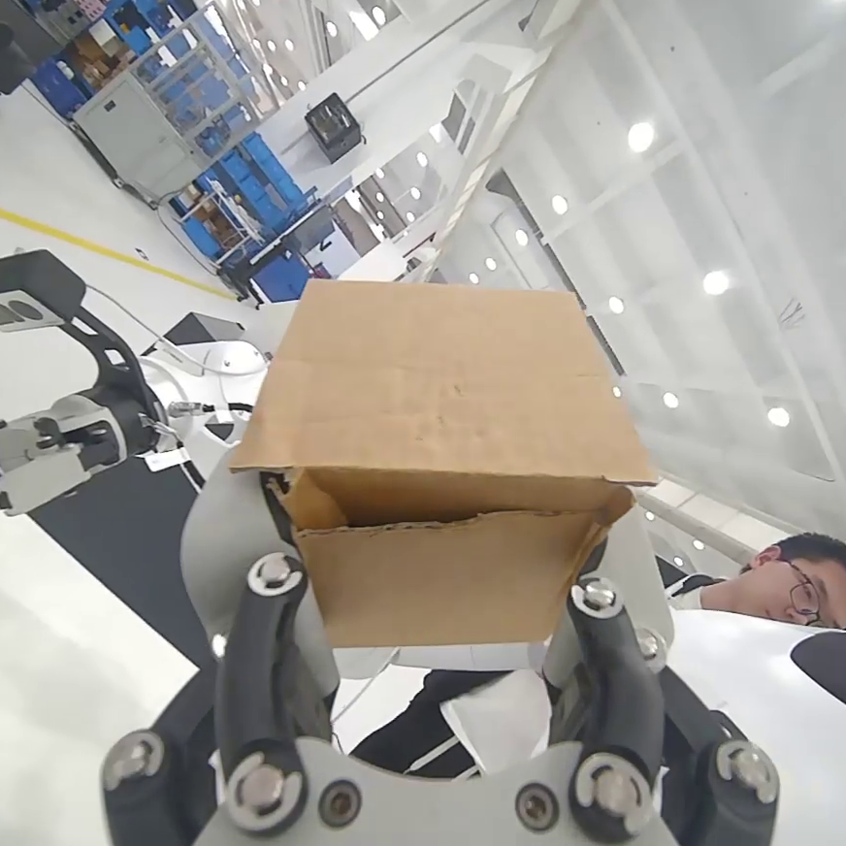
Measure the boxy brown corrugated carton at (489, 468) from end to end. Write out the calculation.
True span: about 8.7 cm
Edge pixels: (232, 459), (654, 474)
Span in pixels = sqrt((654 - 232)^2 + (474 - 459)^2) = 422 px
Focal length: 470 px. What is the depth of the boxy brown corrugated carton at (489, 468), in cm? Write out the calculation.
Distance = focal length * true span / span in pixels = 470 * 8.7 / 422 = 9.7 cm
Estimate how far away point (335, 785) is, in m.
0.061
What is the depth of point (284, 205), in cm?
589.8
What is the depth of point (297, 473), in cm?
9.4
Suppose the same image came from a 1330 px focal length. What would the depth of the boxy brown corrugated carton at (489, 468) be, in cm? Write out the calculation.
Distance = focal length * true span / span in pixels = 1330 * 8.7 / 422 = 27.4 cm
